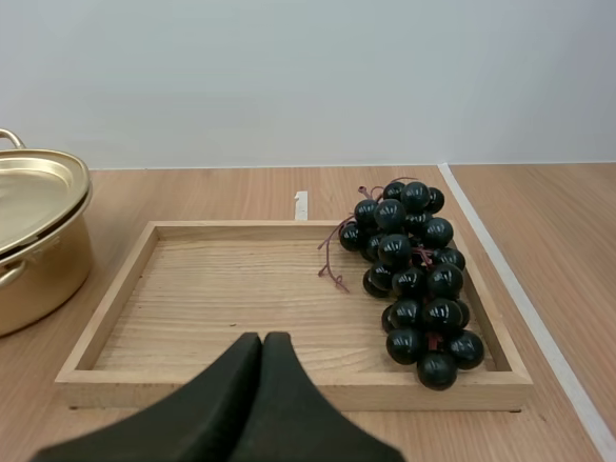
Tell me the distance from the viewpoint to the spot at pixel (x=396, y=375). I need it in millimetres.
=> 221mm
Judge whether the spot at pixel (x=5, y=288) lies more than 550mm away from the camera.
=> no
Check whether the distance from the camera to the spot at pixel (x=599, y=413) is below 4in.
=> no
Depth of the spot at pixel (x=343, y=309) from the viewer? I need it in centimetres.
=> 28.3cm
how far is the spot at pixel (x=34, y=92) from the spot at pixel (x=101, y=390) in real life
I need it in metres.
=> 0.362m
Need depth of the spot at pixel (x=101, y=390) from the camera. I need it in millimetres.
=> 225mm
